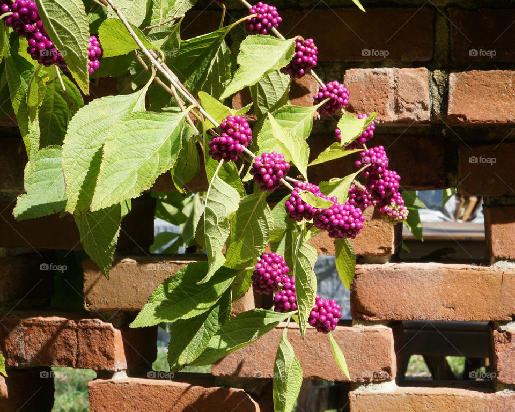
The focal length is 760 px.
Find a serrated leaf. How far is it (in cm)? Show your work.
Location: (92, 144)
Opposite edges: (66, 208), (114, 96)
Size in the image = sqrt((114 - 66)^2 + (208 - 96)^2) = 122 px
Real size: about 10.7 cm
Distance from the camera = focal length * real size / size in the image = 760 * 10.7 / 122 = 66.7 cm
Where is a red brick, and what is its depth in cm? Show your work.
Location: (350, 339)
Opposite edges: (213, 365), (393, 352)
Size in the image = sqrt((393 - 213)^2 + (365 - 352)^2) = 180 px
Real size: about 20.9 cm
Distance from the camera = focal length * real size / size in the image = 760 * 20.9 / 180 = 88.2 cm
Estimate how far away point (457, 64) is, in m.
0.879
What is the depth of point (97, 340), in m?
0.910
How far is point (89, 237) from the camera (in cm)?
75.0
